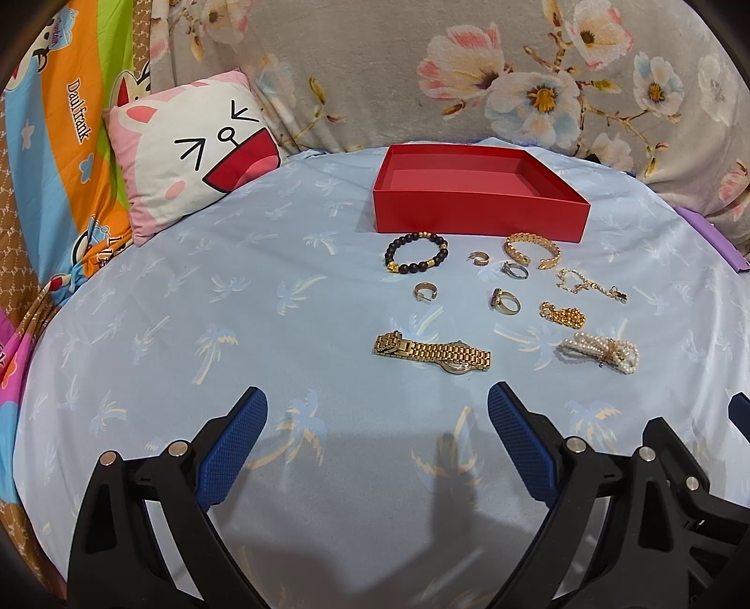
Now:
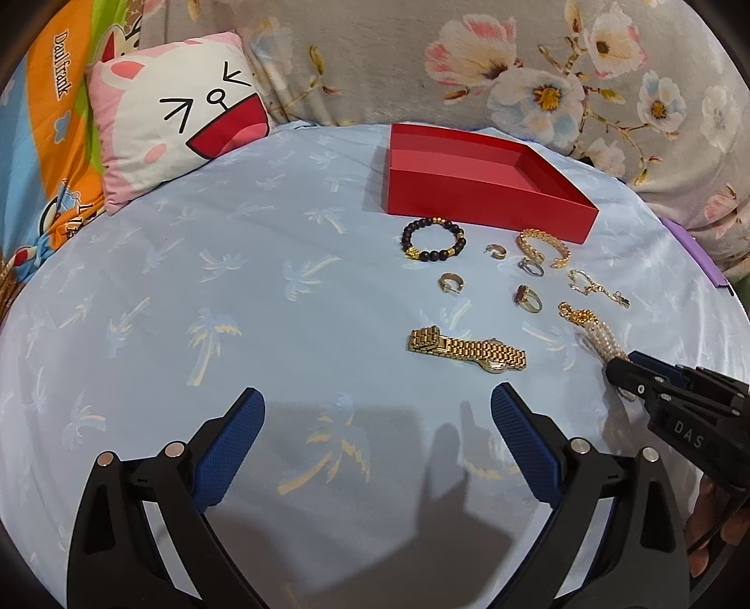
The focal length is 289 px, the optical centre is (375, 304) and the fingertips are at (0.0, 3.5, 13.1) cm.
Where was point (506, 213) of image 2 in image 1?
[495, 220]
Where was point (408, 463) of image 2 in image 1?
[358, 452]
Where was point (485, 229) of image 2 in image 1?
[473, 238]
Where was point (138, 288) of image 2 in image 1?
[159, 309]
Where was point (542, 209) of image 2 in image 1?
[533, 211]
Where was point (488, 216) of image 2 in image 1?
[476, 225]
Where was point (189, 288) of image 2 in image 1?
[200, 307]
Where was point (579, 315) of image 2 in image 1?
[562, 314]
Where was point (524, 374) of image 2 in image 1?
[488, 374]
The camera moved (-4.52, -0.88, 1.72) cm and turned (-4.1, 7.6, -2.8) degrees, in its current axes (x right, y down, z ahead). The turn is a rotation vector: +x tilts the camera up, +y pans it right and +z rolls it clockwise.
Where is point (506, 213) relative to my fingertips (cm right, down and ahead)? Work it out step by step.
Match in image 1: (495, 220)
Lens distortion: too large to triangulate
Estimated depth ≈ 26.2 cm
Right of the camera ≈ 13.3 cm
Down from the camera ≈ -9.3 cm
Offset = (right, down, depth) − fingertips = (13.3, -9.3, 26.2) − (0.0, 3.5, 13.1) = (13.3, -12.8, 13.1) cm
Between the fingers? no
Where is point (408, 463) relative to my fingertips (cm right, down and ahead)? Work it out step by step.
Match in image 1: (358, 452)
Lens distortion: too large to triangulate
Estimated depth ≈ 11.8 cm
Right of the camera ≈ 1.5 cm
Down from the camera ≈ 7.3 cm
Offset = (right, down, depth) − fingertips = (1.5, 7.3, 11.8) − (0.0, 3.5, 13.1) = (1.5, 3.8, -1.3) cm
Between the fingers? no
